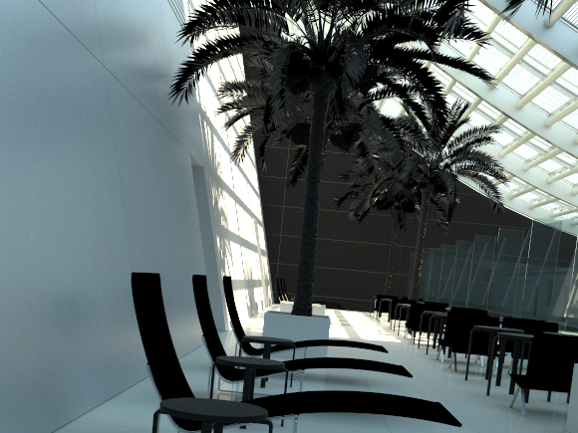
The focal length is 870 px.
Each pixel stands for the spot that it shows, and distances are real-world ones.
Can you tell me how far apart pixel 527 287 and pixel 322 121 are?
501 centimetres

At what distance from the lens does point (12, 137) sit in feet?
19.8

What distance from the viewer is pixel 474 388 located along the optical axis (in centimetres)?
1108

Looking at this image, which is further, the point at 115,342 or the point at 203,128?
the point at 203,128

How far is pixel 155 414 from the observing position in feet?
14.2

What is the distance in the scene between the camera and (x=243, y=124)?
33170 millimetres

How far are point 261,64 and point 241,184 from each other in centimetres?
955

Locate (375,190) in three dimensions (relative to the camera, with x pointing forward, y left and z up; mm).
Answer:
(27705, -2672, 754)

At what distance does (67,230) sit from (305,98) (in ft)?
40.7

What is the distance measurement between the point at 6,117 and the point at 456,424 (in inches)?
140

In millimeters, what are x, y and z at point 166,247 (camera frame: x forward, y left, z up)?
(11707, 1632, -415)

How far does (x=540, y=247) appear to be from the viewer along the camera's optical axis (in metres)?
15.8

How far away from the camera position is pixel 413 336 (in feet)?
62.3

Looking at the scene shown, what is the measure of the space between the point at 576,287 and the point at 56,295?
28.9 feet

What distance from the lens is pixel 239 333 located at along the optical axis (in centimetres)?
1057

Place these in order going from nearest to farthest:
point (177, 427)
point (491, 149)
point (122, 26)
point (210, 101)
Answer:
point (177, 427)
point (122, 26)
point (210, 101)
point (491, 149)

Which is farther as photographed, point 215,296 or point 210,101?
point 210,101

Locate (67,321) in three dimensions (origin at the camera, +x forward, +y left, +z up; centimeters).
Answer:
(655, 169, -79)

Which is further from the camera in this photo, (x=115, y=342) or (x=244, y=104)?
(x=244, y=104)

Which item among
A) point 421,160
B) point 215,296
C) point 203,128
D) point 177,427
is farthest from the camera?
point 421,160

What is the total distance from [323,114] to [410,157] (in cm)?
1433

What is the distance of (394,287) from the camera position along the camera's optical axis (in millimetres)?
38040

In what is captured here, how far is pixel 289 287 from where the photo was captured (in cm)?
3819
